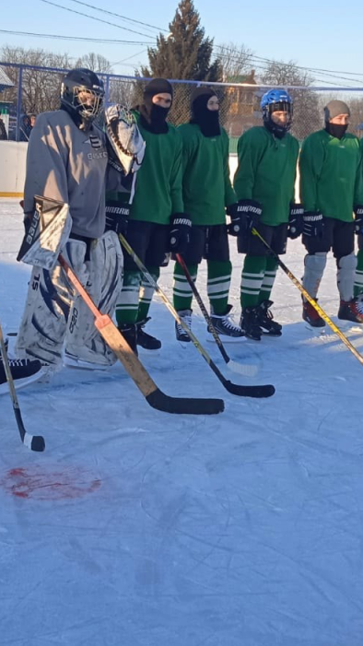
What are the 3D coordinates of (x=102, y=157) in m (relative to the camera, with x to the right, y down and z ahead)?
(-0.35, -0.74, 3.95)

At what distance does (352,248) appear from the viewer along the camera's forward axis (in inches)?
230

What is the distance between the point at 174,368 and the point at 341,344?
131cm

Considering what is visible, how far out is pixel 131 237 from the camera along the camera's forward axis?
4570 millimetres

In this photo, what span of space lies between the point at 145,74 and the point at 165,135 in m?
34.3

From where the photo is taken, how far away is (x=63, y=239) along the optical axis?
374 cm

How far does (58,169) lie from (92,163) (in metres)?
0.18

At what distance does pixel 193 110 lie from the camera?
197 inches

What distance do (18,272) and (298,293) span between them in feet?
7.58

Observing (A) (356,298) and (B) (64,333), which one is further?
(A) (356,298)

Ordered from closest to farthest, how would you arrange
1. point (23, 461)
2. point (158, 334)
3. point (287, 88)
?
point (23, 461) → point (158, 334) → point (287, 88)

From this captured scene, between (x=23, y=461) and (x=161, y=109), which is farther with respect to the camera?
(x=161, y=109)

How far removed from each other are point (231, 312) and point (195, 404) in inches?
105

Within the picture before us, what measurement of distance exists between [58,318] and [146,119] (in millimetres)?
1254

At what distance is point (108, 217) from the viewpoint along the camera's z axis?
437cm

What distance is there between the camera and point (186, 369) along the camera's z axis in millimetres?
4641

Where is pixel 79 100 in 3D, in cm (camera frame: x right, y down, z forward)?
(-44, -95, 380)

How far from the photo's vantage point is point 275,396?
4186 millimetres

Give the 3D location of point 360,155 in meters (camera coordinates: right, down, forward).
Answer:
(1.16, -1.09, 5.77)

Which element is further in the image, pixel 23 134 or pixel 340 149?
pixel 23 134

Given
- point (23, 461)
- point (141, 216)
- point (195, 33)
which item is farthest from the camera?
point (195, 33)

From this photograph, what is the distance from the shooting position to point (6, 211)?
11455 mm

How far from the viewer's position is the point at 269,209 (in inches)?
212
